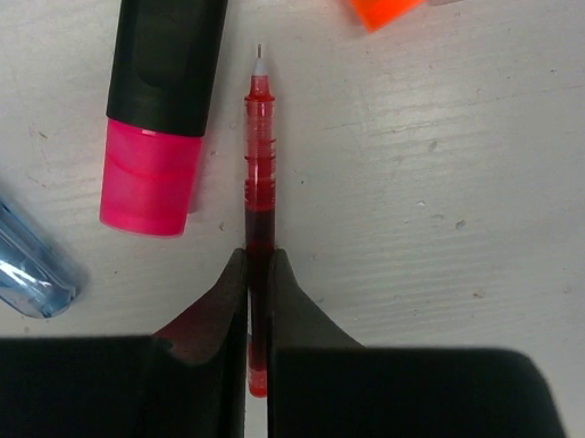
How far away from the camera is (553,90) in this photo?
0.433ft

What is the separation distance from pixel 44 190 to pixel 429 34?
0.417 ft

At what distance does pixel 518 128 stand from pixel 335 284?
0.252 feet

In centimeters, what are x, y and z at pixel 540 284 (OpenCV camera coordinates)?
(8.8, 2.3, 15.9)

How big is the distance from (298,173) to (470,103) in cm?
5.6

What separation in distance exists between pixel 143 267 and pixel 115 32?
75mm

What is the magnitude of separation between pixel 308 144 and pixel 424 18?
0.158ft

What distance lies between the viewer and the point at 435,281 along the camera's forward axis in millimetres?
157

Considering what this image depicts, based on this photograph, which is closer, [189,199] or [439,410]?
[439,410]

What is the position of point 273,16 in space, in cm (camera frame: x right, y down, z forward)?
(-0.5, -5.6, 12.2)

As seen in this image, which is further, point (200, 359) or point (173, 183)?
point (173, 183)

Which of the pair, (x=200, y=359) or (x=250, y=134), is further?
(x=250, y=134)

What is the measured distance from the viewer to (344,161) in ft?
0.455

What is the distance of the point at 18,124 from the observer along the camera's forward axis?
0.430 feet

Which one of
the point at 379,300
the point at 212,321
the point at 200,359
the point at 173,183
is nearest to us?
the point at 200,359

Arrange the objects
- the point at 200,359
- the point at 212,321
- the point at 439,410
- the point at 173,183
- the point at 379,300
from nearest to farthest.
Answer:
the point at 439,410 → the point at 200,359 → the point at 212,321 → the point at 173,183 → the point at 379,300

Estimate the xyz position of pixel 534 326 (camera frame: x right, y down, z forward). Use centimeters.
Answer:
(9.0, 4.0, 16.5)

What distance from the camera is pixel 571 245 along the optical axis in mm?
153

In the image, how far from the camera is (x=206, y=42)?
113 mm

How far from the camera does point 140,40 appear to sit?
109 millimetres

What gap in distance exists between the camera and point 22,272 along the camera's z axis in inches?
5.43

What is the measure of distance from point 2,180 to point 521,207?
16.8 centimetres

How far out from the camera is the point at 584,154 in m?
0.140
